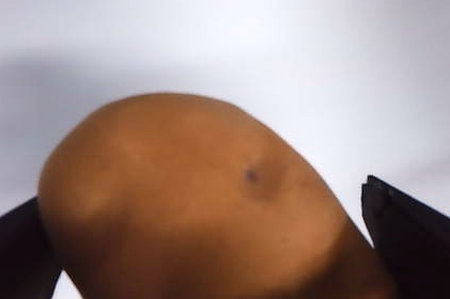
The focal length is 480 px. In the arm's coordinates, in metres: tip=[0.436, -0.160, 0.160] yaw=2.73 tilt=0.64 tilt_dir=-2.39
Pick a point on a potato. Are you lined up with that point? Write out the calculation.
Potato: pixel (213, 227)
Spot straight below the gripper: (220, 193)
Error right in the image ≈ -0.012 m
Error up in the image ≈ -0.007 m
Image right, in the arm's axes = (cos(yaw), sin(yaw)) = (cos(2.73), sin(2.73)) = (-0.916, 0.400)
Image up, in the arm's axes = (-sin(yaw), cos(yaw)) = (-0.400, -0.916)
Move = error right × image right + error up × image up = -0.012 × (-0.916, 0.400) + (-0.007) × (-0.400, -0.916) = (0.014, 0.002) m
New position = tip + move = (0.436, -0.160) + (0.014, 0.002) = (0.450, -0.158) m
Length of the move = √(0.014² + 0.002²) = 0.014 m
Lined up (within 0.02 m)? 0.014 < 0.02, so yes
